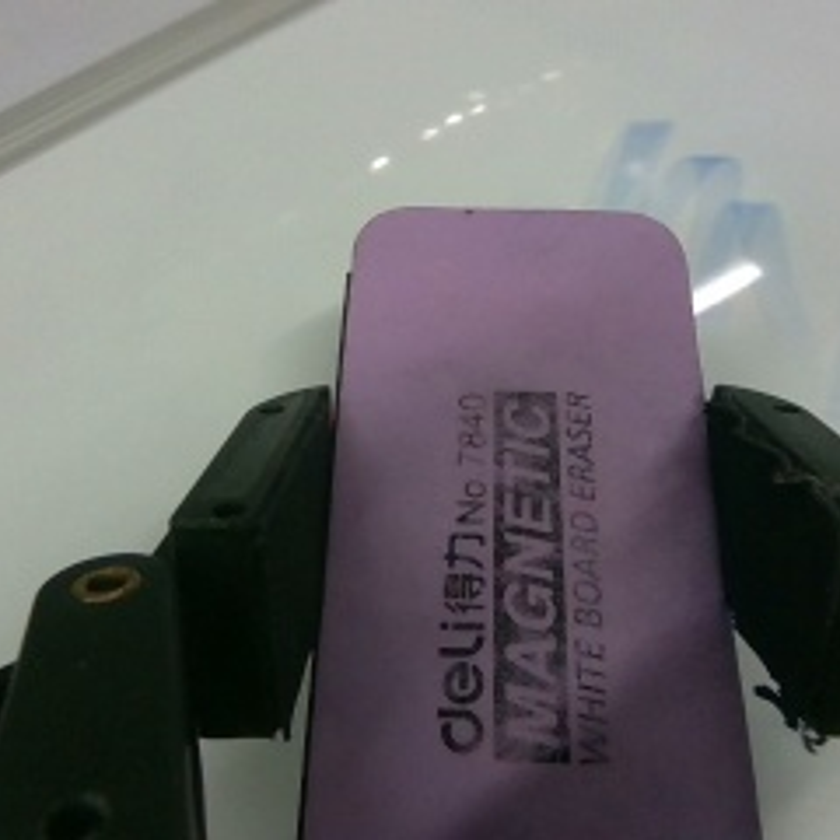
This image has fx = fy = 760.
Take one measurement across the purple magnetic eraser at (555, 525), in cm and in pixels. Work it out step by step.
Actual span: about 4.3 cm
Edges: (334, 525), (712, 525)
Span in pixels = 712 - 334 = 378 px
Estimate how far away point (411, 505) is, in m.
0.087
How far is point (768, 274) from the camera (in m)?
0.144
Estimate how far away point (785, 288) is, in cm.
14.3
